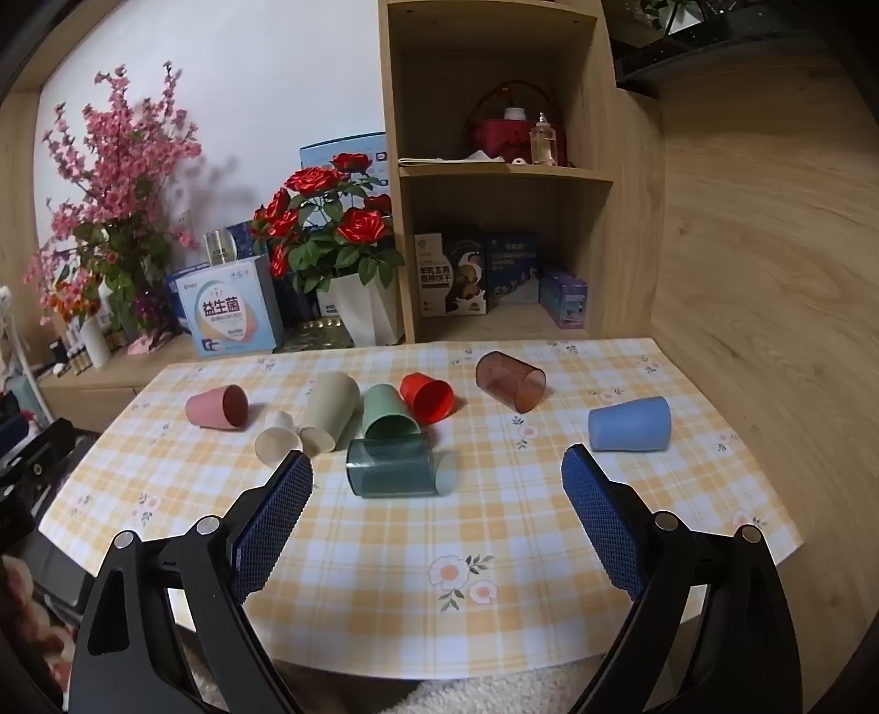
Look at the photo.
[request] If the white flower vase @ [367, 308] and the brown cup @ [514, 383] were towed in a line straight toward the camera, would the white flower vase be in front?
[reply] no
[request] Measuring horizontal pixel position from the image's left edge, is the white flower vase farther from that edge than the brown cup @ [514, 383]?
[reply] no
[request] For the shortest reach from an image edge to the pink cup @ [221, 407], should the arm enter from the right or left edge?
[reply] left
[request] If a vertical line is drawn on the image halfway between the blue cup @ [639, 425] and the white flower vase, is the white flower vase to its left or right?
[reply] left
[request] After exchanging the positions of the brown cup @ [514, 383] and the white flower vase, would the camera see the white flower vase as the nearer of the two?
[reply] yes
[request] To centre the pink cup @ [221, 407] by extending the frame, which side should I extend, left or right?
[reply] left
